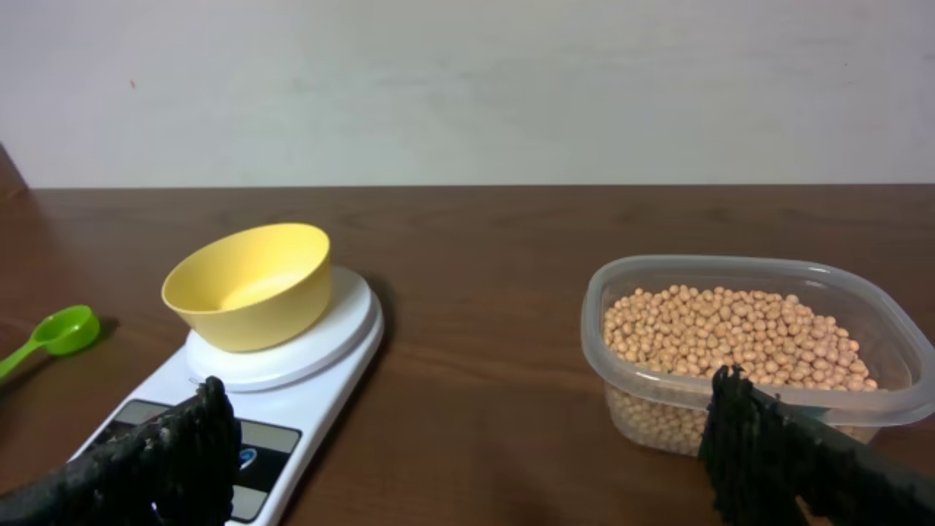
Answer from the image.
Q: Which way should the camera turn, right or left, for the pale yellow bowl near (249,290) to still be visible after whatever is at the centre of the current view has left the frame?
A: left
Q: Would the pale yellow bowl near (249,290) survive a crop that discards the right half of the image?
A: yes
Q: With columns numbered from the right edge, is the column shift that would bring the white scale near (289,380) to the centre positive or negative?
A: negative
